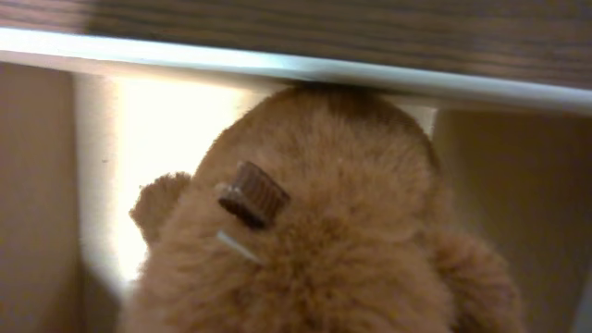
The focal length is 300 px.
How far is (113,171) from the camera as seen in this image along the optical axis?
0.159 metres

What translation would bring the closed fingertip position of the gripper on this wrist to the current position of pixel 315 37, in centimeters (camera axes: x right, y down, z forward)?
(1.1, -9.7, 5.0)

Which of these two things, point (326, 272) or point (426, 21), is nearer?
point (326, 272)

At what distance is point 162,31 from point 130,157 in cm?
6.6

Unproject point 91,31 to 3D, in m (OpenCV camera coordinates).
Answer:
(-0.100, -0.066, 0.146)

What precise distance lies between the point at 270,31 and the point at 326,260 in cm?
11.9

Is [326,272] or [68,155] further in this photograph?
[68,155]

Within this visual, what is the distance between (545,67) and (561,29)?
0.018m

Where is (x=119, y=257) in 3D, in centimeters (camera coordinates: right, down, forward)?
(-9.8, 5.2, 16.8)

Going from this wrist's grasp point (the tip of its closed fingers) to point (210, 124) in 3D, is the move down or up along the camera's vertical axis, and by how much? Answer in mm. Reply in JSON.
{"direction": "up", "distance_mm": 56}

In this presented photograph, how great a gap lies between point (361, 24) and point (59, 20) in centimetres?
14.7

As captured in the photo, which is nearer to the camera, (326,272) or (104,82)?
(326,272)

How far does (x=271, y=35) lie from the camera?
145 millimetres

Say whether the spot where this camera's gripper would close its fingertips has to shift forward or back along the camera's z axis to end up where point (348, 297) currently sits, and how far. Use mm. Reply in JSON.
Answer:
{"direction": "back", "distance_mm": 36}

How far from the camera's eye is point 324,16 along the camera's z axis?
143 mm

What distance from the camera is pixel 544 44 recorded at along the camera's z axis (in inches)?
5.60

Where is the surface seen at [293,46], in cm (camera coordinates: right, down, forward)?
(0.0, -5.8, 14.6)

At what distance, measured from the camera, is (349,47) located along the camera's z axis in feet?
0.476

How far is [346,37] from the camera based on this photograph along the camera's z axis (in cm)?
14.4

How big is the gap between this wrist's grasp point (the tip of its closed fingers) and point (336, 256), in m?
0.036

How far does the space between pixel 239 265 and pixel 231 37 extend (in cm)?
11.8

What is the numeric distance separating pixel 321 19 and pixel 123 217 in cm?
14.7

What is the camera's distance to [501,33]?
14.2 centimetres

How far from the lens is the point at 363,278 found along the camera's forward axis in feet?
0.199

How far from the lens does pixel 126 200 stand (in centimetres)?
16.2
